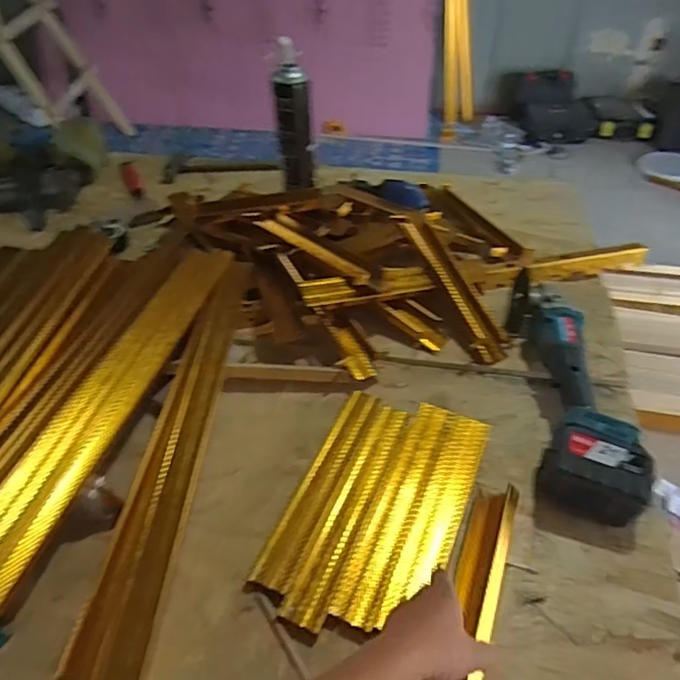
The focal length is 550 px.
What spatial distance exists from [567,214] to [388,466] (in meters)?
0.71

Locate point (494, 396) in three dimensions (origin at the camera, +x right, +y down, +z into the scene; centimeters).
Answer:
(22.5, 8.2, 79.9)

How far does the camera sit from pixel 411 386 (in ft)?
2.74

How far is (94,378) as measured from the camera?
70.5 centimetres

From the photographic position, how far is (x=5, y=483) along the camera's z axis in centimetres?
60.2

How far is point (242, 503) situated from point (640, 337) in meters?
1.76

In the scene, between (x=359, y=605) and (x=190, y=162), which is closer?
(x=359, y=605)

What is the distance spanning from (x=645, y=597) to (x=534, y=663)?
149 millimetres

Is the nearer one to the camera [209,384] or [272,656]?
[272,656]

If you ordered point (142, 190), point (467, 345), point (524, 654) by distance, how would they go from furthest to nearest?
point (142, 190) → point (467, 345) → point (524, 654)

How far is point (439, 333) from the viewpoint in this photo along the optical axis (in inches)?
34.32

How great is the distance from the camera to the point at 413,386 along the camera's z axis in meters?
0.84

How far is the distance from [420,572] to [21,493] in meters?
0.45

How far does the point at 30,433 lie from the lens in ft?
2.10

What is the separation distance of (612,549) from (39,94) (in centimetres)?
277.3

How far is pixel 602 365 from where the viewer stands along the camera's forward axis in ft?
2.72

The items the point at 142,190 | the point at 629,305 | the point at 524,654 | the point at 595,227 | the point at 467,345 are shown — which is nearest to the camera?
the point at 524,654

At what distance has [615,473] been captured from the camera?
0.62m

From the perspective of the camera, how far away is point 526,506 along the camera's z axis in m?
0.70

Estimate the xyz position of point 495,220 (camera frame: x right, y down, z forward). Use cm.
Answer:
(32.1, -24.7, 113.5)

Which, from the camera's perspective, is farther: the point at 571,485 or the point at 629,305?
the point at 629,305

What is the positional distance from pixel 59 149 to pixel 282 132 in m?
0.55

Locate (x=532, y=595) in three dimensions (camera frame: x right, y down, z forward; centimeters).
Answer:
(21.4, 28.3, 61.0)
